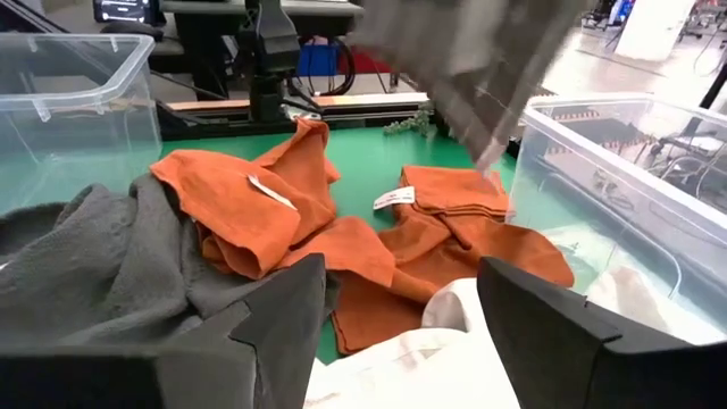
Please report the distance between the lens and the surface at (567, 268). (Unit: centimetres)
31.7 cm

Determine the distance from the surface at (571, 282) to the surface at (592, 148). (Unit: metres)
0.115 m

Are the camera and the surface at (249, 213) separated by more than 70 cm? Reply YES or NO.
NO

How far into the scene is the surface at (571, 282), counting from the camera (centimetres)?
31.0 cm

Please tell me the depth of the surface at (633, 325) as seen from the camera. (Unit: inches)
2.5 in

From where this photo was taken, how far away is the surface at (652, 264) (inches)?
9.7 in

